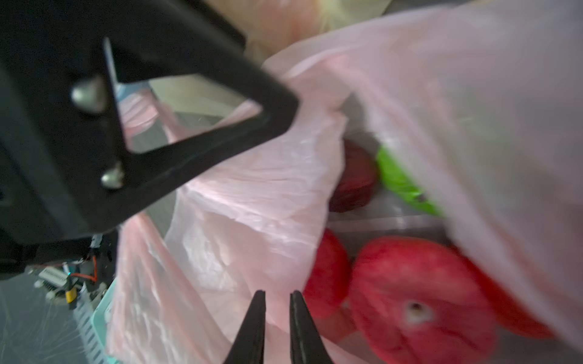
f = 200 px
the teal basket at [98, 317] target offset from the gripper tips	238 mm left; 171 mm down; 96 mm forward
